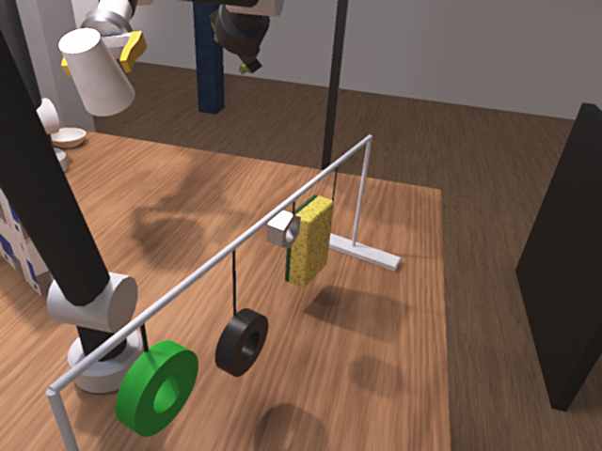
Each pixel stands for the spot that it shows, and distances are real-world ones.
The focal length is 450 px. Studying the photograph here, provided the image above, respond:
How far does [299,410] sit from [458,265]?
1995mm

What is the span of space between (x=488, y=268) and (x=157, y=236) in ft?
6.48

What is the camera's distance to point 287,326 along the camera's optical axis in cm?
60.6

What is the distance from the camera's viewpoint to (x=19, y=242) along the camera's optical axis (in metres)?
0.59

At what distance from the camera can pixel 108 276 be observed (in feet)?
1.50

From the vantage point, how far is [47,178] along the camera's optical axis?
1.132 ft

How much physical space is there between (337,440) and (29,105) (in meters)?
0.41

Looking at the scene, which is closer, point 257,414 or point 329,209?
point 257,414

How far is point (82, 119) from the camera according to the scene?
2617 millimetres

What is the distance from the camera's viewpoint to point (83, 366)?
0.28 m

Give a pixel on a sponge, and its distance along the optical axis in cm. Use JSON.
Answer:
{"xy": [309, 241], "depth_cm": 56.8}

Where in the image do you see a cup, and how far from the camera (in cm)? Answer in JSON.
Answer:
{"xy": [96, 73], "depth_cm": 58.5}

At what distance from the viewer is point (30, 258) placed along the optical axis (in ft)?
1.93

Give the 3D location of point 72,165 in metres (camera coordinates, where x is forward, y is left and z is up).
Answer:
(0.967, 0.487, 0.128)

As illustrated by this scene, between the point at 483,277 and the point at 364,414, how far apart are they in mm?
1940

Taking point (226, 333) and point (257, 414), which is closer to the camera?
point (226, 333)

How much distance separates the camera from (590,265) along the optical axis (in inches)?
59.97

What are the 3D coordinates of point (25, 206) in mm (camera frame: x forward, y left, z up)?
(350, 213, 15)

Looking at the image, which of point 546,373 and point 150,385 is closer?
point 150,385
